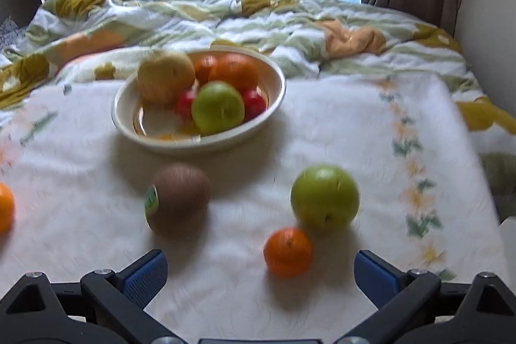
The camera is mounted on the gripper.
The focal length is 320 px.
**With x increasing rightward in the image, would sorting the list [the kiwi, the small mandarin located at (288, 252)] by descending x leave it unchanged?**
no

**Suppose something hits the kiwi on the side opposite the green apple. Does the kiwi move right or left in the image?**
right

